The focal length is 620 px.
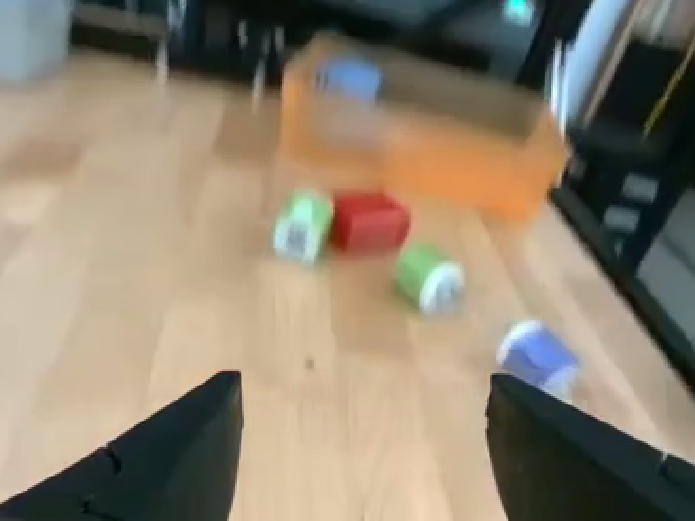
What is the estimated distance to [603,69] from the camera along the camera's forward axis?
3365mm

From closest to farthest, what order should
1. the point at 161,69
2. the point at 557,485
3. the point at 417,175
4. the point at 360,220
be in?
the point at 557,485, the point at 360,220, the point at 417,175, the point at 161,69

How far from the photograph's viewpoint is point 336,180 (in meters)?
0.535

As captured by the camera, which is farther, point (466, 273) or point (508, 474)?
point (466, 273)

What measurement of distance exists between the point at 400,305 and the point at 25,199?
0.834ft

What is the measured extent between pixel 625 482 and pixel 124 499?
0.177ft

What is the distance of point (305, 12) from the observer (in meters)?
0.982

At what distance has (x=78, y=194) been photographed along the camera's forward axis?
0.410m

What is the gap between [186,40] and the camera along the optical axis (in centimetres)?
67.8

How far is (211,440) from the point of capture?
8.1 centimetres

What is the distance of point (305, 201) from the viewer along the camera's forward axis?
0.411m

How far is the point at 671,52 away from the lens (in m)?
3.210

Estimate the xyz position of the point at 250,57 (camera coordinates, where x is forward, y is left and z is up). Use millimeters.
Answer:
(684, 108, 223)

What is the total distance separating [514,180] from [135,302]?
0.344 metres

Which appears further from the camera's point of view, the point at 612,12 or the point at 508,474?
the point at 612,12

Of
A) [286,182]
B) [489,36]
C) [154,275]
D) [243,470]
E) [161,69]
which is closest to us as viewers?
[243,470]

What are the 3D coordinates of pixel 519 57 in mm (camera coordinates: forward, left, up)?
(920, -247, 292)

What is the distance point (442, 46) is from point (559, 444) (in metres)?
0.932

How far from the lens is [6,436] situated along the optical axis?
0.239m

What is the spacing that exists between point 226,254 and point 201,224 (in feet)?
0.123

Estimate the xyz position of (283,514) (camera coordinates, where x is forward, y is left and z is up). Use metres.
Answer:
(0.245, 0.027, -0.104)

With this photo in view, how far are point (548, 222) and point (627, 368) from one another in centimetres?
20.0

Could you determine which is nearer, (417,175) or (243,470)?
(243,470)
